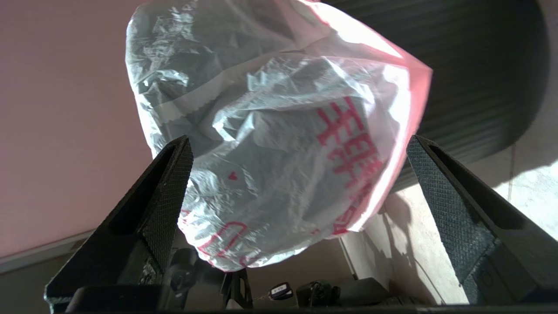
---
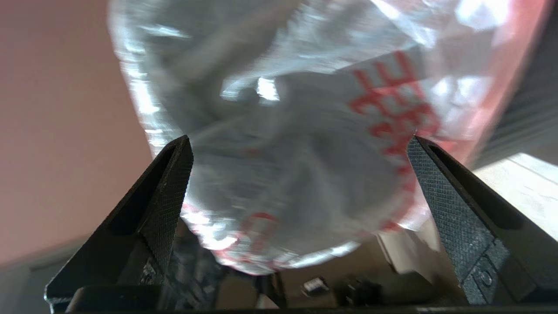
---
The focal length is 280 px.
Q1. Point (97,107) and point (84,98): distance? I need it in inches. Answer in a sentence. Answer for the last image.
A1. Measured point to point, point (97,107) and point (84,98) are 1.4 inches apart.

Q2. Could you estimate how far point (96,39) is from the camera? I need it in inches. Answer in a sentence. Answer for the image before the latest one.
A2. Point (96,39) lies at roughly 27.8 inches from the camera.

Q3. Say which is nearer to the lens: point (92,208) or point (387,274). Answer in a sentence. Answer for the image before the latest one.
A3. Checking point (92,208) against point (387,274), the one with less depth is point (387,274).

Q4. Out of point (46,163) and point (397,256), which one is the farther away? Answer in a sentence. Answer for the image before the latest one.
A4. Ranking point (46,163) and point (397,256) by depth, the farther comes out as point (46,163).

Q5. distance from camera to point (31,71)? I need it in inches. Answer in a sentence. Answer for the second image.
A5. The distance from the camera to point (31,71) comes out to 26.8 inches.

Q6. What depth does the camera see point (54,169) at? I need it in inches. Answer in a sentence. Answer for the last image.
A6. Point (54,169) has a depth from the camera of 29.5 inches.

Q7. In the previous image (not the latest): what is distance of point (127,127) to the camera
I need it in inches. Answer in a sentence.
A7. Along the camera's viewing axis, point (127,127) is 31.2 inches out.

